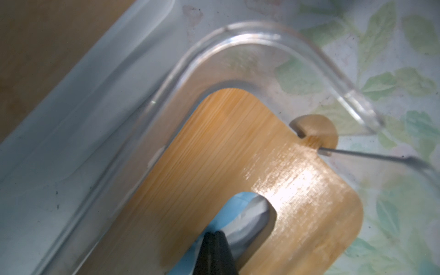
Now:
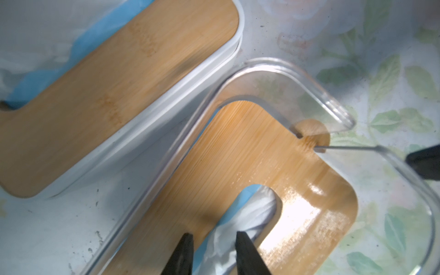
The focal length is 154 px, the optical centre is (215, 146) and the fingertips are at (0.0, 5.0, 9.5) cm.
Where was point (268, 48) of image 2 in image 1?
[235, 9]
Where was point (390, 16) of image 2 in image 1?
out of view
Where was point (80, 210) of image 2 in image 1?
[41, 216]
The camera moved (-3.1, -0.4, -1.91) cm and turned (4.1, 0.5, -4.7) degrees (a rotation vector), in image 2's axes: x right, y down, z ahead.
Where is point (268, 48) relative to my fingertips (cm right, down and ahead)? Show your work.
Same point in image 1: (235, 9)
Lens distortion: small
With the camera's turn undone = (235, 9) rotated by (-4.1, -0.5, 4.7) degrees = (243, 30)
Parallax in x = 243 - 268 = -25 px
Pixels from centre = 243 - 215 = 28 px
Depth = (focal length * move right - pixels from centre * move ahead) / parallax = (154 * (-3.1) - 28 * (-1.91)) / (-25) = (-477.4 - (-53.48)) / (-25) = -423.92 / (-25) = 17.0 cm
Right of the camera: about 5.9 cm
Down from the camera: about -10.2 cm
Offset = (right, down, depth) - fingertips = (5.9, -10.2, 17.0) - (0.0, 5.0, 9.5) = (5.9, -15.2, 7.5) cm
If I closed now, would that point be between the fingertips? no
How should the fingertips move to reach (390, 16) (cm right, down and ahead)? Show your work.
Same point in image 1: out of view, so can't triangulate
Depth: about 16.6 cm
Right of the camera: about 18.7 cm
Down from the camera: about -13.1 cm
Offset = (right, down, depth) - fingertips = (18.7, -13.1, 16.6) - (0.0, 5.0, 9.5) = (18.7, -18.1, 7.1) cm
If I closed now, would that point be between the fingertips? no
